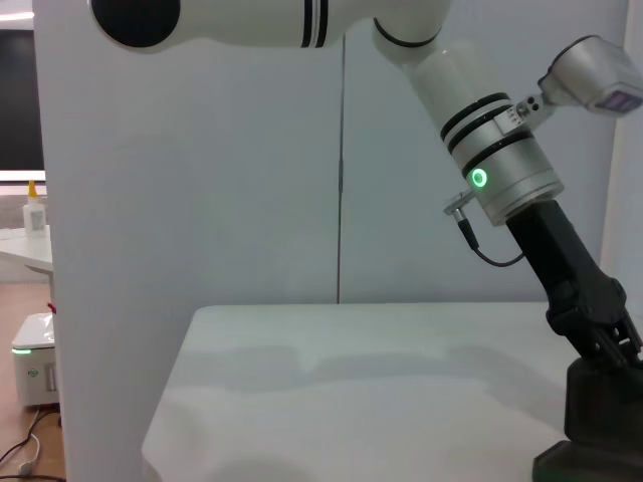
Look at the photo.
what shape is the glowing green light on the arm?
a round ring

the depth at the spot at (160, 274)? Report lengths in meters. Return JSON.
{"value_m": 0.852}

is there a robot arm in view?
yes, a white robot arm reaches across the top and down the right side.

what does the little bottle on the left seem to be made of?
plastic

